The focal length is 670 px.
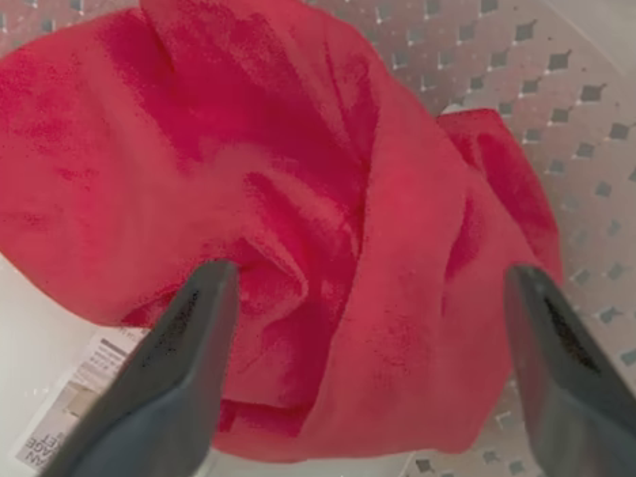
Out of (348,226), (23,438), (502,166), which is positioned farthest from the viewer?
(23,438)

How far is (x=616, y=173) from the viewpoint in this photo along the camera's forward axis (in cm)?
19.3

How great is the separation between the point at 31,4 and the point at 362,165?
115 mm

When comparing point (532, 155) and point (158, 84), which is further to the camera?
point (532, 155)

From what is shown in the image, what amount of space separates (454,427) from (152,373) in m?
0.107

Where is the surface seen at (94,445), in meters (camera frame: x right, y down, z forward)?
(-0.024, 0.023, 0.073)

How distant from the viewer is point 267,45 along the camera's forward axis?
0.153 meters

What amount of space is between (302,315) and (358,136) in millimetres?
46

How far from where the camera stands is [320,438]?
0.161 m

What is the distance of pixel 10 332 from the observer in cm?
24.3

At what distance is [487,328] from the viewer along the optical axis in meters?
0.163

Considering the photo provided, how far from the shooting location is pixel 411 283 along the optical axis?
0.151m

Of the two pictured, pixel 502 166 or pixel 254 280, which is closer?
pixel 254 280

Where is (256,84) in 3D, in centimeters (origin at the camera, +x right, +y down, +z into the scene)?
(-1.4, -3.6, 15.8)

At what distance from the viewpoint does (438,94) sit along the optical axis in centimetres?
22.8

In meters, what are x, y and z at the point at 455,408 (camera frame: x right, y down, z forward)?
(0.035, 0.043, 0.167)

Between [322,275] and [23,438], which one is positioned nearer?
[322,275]

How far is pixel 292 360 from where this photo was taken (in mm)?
166

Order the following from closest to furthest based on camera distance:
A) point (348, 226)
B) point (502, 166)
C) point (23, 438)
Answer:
point (348, 226) → point (502, 166) → point (23, 438)

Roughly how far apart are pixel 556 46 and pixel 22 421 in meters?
0.217

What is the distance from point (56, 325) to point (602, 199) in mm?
193

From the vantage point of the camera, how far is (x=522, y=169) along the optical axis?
195mm

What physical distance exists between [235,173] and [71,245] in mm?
49
